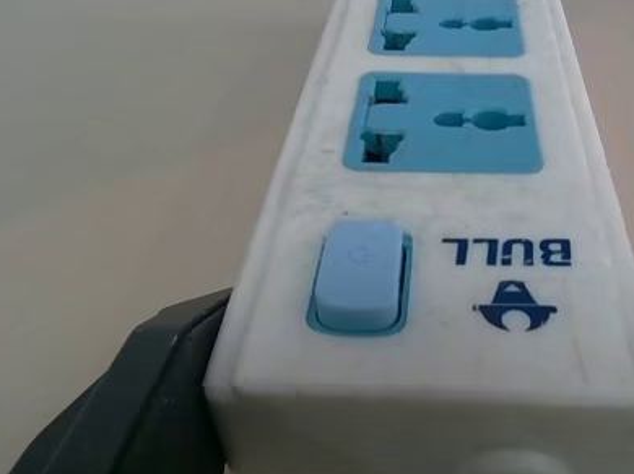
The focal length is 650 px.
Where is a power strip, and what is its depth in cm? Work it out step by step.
Position in the image: (441, 223)
Opposite edges: (232, 295), (615, 192)
Size in the image = √((615 - 232)² + (295 - 192)²) = 397 px
True size ≈ 5.7 cm
Distance = focal length × true size / size in the image = 650 × 5.7 / 397 = 9.3 cm
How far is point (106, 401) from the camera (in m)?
0.067
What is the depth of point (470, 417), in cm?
7.2
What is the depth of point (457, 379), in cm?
7.2
